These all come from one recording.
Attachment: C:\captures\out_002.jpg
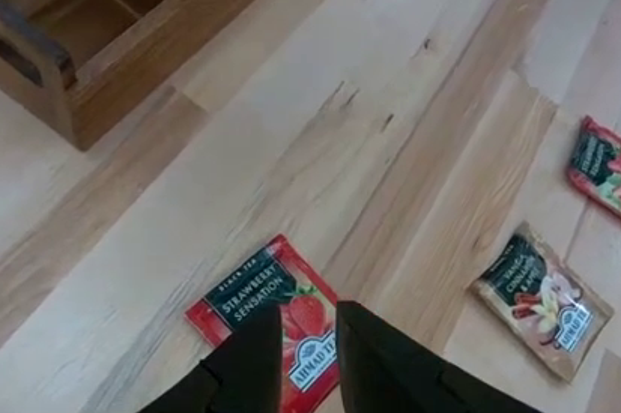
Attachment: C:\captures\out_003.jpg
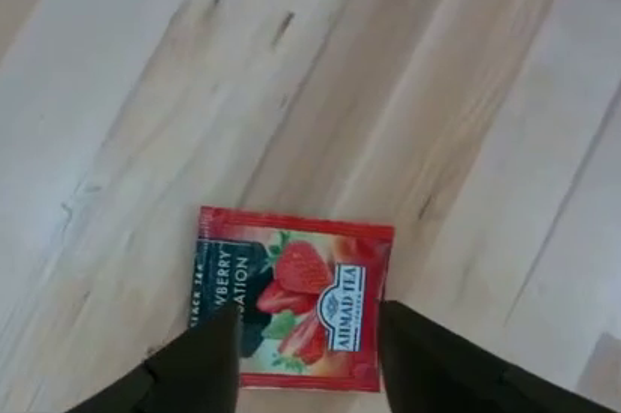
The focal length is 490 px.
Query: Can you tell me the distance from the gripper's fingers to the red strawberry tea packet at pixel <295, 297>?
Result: Approx. 0.075 metres.
